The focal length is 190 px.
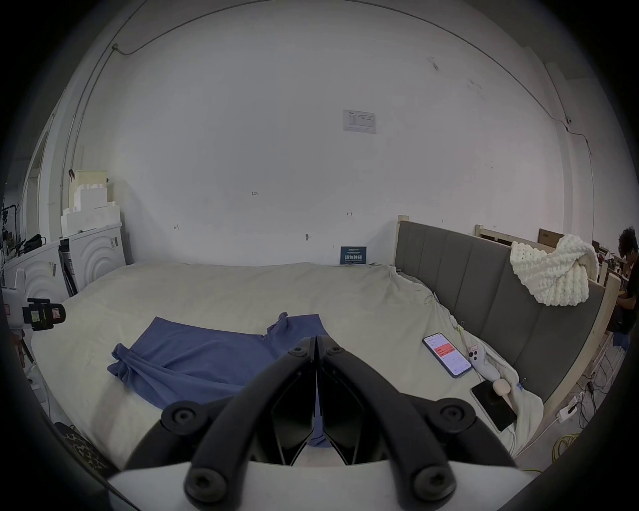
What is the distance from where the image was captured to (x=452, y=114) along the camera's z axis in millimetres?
995

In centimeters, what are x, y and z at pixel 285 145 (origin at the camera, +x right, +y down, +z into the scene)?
(-21.5, -69.5, 104.7)

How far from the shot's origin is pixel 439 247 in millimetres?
699

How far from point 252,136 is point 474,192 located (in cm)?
175.9

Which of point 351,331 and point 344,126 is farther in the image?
point 344,126

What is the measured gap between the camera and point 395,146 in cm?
107.9

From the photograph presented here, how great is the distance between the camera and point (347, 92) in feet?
3.149

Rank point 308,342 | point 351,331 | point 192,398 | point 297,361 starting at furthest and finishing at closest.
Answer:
point 351,331 → point 192,398 → point 308,342 → point 297,361

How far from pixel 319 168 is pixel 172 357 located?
46.30 inches

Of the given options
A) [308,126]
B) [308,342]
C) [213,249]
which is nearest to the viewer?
[308,342]

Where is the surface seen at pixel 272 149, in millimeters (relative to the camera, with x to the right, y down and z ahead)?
(-298, -675, 1048)

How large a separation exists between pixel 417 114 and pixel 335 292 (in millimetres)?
1371

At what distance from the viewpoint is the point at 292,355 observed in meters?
0.082

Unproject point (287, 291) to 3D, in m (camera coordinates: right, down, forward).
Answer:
(-0.143, 0.156, 0.806)

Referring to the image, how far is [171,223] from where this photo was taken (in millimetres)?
1112

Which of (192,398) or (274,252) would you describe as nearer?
(192,398)

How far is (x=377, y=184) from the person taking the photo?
1.144 m

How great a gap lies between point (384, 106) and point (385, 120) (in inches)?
4.60

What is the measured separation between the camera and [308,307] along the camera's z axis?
67.8 cm

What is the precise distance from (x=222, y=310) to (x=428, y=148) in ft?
5.185

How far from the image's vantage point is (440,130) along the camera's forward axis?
1041 millimetres

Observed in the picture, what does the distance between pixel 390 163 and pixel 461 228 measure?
2.639 feet

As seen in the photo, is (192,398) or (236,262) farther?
(236,262)
